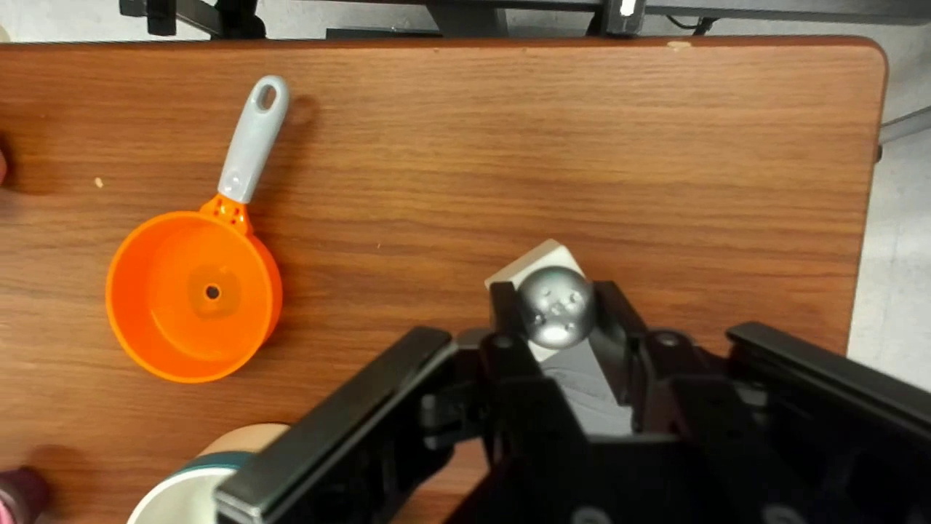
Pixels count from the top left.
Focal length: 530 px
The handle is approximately 1.8 cm in width.
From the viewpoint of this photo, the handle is 25.7 cm away.
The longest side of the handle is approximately 6.5 cm.
